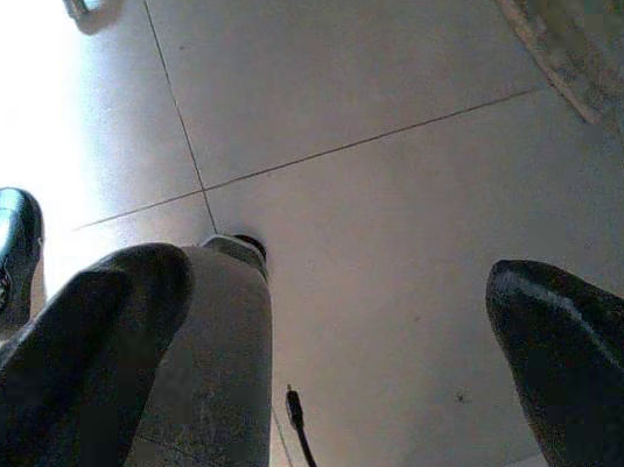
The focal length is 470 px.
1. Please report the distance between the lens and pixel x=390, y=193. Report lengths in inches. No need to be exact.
24
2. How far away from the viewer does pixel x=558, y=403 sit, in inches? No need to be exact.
3
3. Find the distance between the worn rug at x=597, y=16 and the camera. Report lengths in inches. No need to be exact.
25
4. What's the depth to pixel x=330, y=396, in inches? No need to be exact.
25
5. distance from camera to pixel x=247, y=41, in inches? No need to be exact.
24
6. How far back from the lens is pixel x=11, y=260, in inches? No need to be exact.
22
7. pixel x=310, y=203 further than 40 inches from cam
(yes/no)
no
